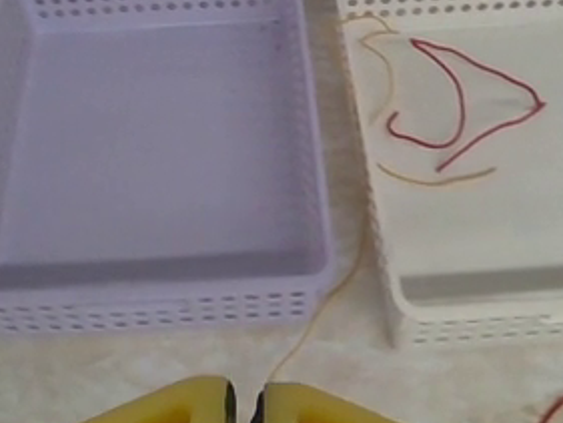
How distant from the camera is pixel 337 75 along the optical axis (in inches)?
27.24

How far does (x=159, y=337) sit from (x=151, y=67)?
25.8cm

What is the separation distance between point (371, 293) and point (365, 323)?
0.023 m

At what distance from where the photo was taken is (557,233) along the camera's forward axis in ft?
1.971

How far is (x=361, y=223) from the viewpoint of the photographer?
0.608 m

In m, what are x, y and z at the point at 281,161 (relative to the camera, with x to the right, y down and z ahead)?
(0.000, -0.041, 0.636)

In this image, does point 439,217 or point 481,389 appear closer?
point 481,389

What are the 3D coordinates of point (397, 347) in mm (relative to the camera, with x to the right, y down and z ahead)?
(78, 91, 548)

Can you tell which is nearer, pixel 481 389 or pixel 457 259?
pixel 481 389

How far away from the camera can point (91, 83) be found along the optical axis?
2.241 feet

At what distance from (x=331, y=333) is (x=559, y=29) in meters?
0.368

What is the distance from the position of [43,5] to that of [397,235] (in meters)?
0.377

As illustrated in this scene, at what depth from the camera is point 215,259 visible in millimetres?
588

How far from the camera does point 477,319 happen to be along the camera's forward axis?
1.594 ft

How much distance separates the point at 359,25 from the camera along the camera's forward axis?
2.310ft

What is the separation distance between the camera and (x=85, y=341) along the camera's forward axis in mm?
554

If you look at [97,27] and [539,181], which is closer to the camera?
[539,181]
